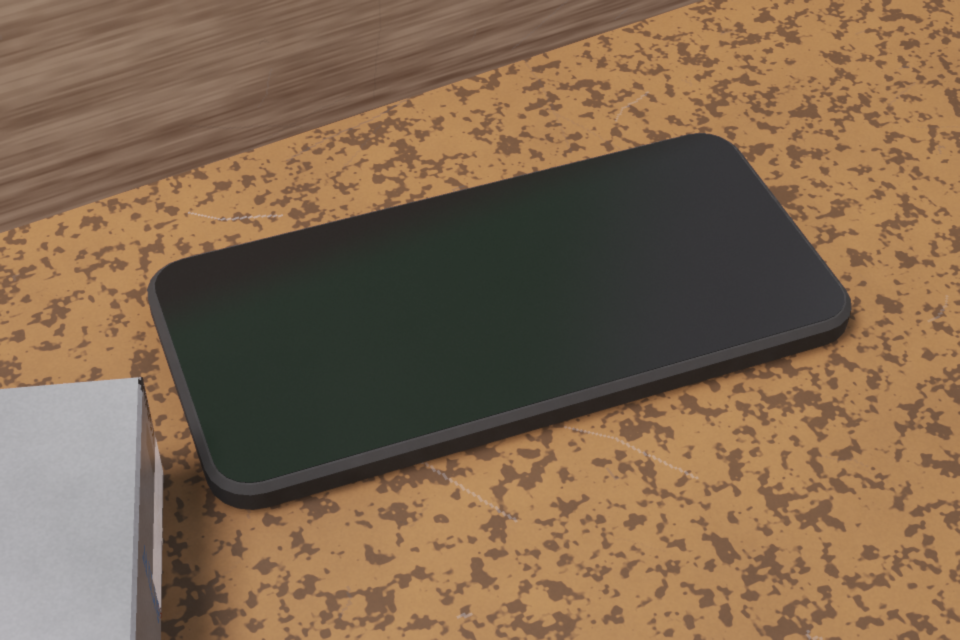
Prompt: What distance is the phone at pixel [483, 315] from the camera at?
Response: 35.9 cm

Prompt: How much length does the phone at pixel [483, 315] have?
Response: 15.3 cm

